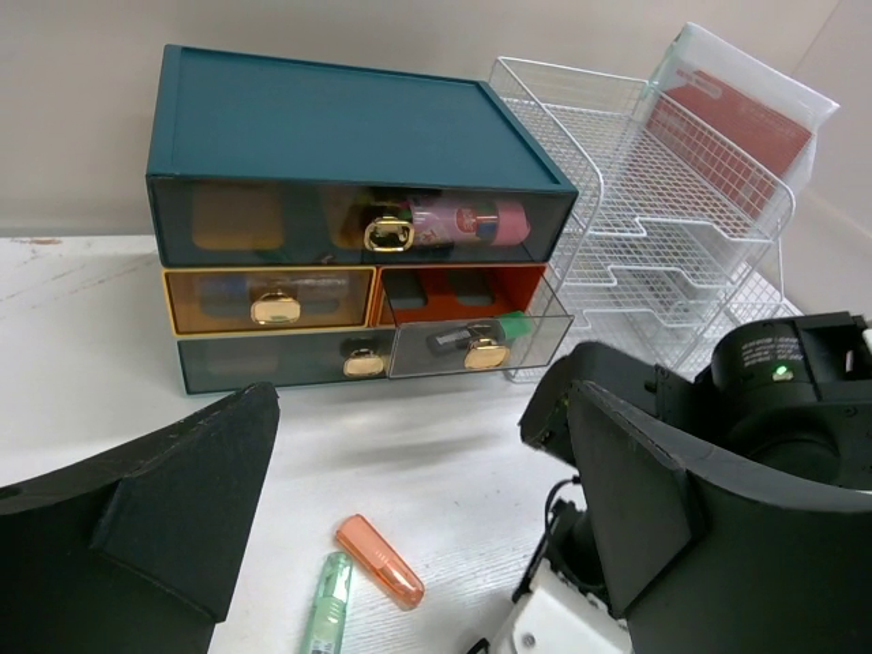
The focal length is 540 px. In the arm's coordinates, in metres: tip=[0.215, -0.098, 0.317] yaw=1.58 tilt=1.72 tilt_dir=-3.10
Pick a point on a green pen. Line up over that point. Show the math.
Green pen: at (327, 606)
Going straight down, the gripper lands: below the picture
Error right in the picture ≈ -0.016 m
Error up in the picture ≈ 0.049 m
Picture right, in the arm's axes = (cos(yaw), sin(yaw)) = (cos(1.58), sin(1.58)) = (-0.009, 1.000)
Picture up, in the arm's axes = (-sin(yaw), cos(yaw)) = (-1.000, -0.009)
Move = error right * picture right + error up * picture up = -0.016 * (-0.009, 1.000) + 0.049 * (-1.000, -0.009) = (-0.049, -0.016) m
New position = tip + move = (0.215, -0.098) + (-0.049, -0.016) = (0.166, -0.114) m
Length of the move = sqrt((-0.049)^2 + (-0.016)^2) = 0.052 m
Lined up before the move (within 0.02 m)? 0.052 >= 0.02, so no
